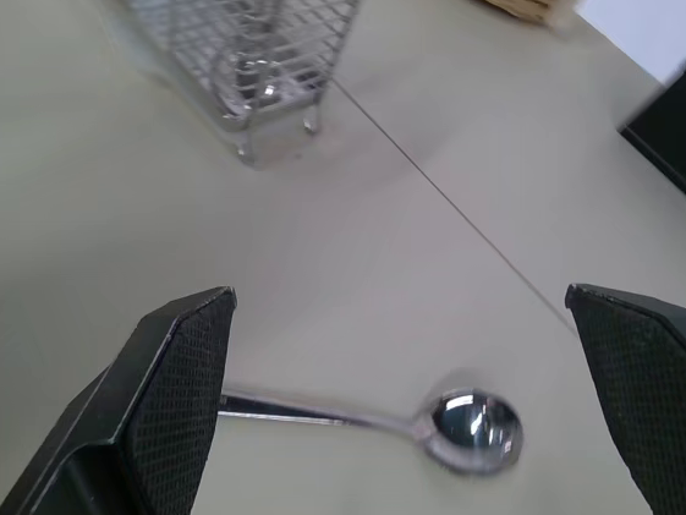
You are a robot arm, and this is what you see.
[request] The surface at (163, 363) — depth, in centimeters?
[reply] 6.6 centimeters
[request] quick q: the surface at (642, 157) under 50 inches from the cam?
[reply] Yes
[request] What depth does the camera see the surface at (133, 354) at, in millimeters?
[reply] 68 millimeters
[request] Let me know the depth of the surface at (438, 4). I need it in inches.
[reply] 19.5 inches
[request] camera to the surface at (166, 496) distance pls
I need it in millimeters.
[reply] 64 millimeters
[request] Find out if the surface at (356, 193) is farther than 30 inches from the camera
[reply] No
